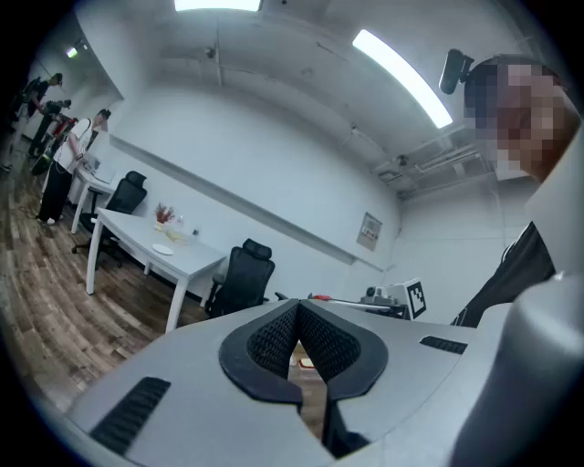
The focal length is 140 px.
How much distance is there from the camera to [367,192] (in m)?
2.112

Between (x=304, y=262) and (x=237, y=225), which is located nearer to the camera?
(x=237, y=225)

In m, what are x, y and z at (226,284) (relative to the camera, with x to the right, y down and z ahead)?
(-0.680, 0.518, 1.260)

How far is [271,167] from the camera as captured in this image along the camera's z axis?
5.530 ft

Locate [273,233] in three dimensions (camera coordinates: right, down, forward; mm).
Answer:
(-280, 15, 1810)

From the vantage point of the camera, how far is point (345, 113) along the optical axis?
1.495 metres

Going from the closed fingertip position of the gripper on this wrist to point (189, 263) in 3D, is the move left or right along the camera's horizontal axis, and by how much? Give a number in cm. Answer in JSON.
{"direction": "left", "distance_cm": 72.9}

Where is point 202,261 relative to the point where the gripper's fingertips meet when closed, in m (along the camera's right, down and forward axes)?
(-0.745, 0.175, 0.861)

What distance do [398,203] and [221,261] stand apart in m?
3.176

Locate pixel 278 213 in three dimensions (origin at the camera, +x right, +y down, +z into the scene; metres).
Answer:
(-0.194, -0.236, 1.694)

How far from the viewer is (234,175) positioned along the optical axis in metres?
1.552

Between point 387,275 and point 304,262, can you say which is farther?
point 387,275

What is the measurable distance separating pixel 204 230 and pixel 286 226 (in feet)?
3.483

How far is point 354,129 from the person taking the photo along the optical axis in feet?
4.968

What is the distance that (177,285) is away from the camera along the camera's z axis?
65.7 cm

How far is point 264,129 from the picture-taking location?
1664 millimetres

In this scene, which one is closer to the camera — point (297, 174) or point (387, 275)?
point (297, 174)

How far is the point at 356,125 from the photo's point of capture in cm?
150.4

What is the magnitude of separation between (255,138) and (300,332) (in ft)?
6.985

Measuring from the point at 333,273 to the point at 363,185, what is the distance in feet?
4.991

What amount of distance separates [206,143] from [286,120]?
119.6cm

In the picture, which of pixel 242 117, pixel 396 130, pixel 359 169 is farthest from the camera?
pixel 359 169

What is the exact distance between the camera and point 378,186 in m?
2.200

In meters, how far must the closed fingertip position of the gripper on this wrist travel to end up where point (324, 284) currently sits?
2.073

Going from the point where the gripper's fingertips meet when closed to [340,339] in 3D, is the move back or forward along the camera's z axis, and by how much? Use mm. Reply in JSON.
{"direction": "back", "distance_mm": 46}

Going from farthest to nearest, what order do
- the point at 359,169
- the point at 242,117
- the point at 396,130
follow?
the point at 359,169 → the point at 242,117 → the point at 396,130

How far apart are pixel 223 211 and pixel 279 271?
1087 mm
